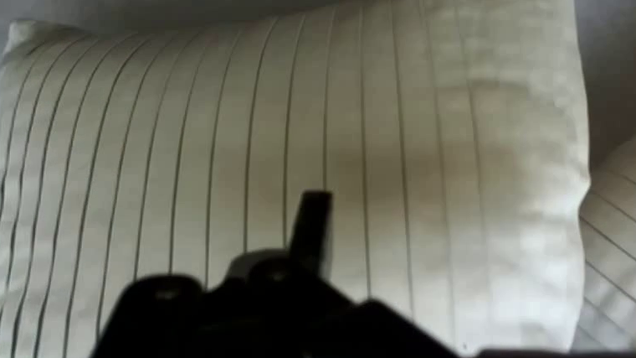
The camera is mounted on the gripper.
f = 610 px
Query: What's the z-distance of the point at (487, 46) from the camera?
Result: Approximately 23.4 centimeters
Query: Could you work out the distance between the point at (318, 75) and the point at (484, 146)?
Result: Approximately 6.9 centimeters
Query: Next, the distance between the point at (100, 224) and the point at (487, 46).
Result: Approximately 16.0 centimeters
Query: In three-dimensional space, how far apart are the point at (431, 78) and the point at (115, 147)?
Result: Approximately 12.3 centimeters
